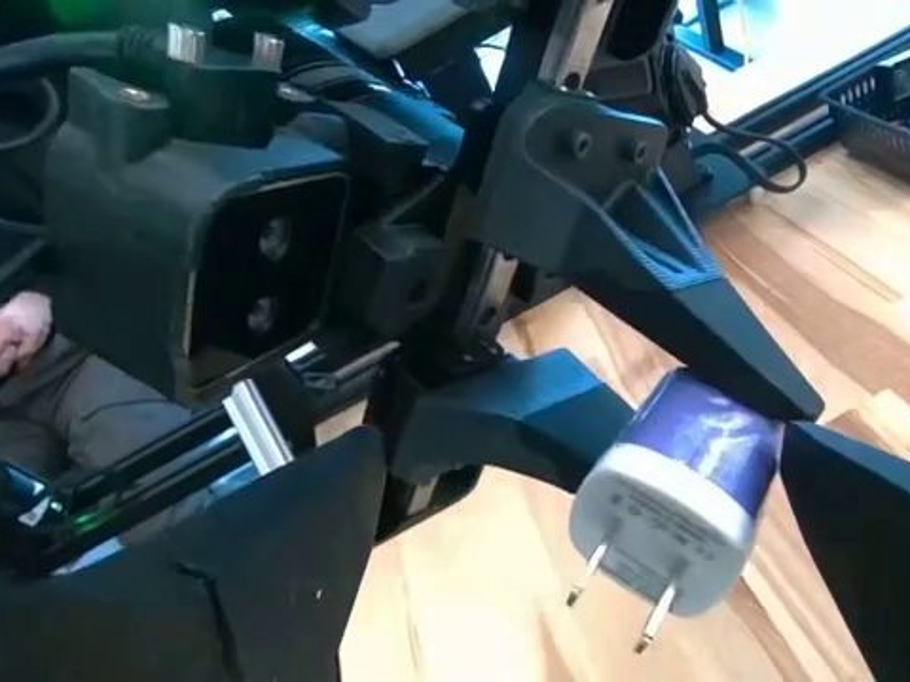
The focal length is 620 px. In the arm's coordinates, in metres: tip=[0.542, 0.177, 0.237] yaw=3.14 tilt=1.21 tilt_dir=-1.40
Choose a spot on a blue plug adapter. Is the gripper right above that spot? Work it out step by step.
Blue plug adapter: at (677, 482)
Going straight down, the gripper lands at: (599, 448)
Error right in the image ≈ 0.012 m
Error up in the image ≈ -0.008 m
Image right, in the arm's axes = (cos(yaw), sin(yaw)) = (cos(3.14), sin(3.14)) = (-1.000, 0.002)
Image up, in the arm's axes = (-sin(yaw), cos(yaw)) = (-0.002, -1.000)
Move = error right * image right + error up * image up = 0.012 * (-1.000, 0.002) + (-0.008) * (-0.002, -1.000) = (-0.012, 0.008) m
Target = tip + move = (0.542, 0.177) + (-0.012, 0.008) = (0.530, 0.185) m
Distance to move = sqrt((-0.012)^2 + 0.008^2) = 0.014 m
Lined up (within 0.02 m)? 0.014 < 0.02, so yes
